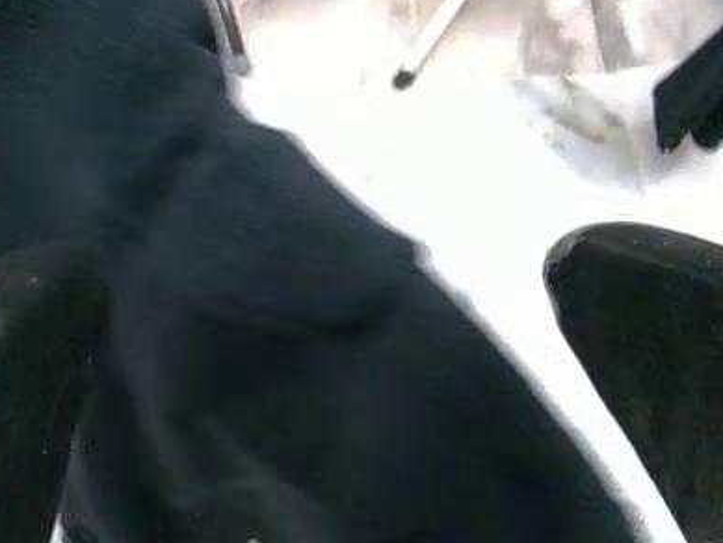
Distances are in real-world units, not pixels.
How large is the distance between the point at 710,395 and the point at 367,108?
1044 millimetres

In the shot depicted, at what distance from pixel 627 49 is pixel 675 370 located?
4.205 feet

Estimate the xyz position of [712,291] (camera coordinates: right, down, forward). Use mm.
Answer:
(35, 2, 78)

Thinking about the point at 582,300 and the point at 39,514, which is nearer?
the point at 39,514

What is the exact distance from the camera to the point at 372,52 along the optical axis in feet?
3.756

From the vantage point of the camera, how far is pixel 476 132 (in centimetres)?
111.0

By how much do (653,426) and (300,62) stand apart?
3.543ft

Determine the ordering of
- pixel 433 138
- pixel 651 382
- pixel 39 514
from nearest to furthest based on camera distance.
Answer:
pixel 39 514
pixel 651 382
pixel 433 138

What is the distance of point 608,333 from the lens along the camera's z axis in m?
0.099

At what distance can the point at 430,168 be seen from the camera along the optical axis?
106.5 centimetres

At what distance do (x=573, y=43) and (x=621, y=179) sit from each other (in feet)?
0.844

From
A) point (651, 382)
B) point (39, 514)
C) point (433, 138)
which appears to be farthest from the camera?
point (433, 138)

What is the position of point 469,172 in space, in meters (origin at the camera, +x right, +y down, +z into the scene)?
(0.148, -0.138, 1.074)

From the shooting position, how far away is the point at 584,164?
1122 millimetres

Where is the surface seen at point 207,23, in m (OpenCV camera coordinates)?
(-0.030, -0.048, 0.143)

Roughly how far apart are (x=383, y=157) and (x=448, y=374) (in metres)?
0.970

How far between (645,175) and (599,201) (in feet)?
0.315

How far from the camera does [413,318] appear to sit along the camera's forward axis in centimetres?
11.3

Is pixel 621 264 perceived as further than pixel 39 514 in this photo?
Yes

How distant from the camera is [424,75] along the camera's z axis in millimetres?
1142

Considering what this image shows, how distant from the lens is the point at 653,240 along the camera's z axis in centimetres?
9.4

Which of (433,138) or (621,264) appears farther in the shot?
(433,138)

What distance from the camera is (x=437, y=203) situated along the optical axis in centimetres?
104.0
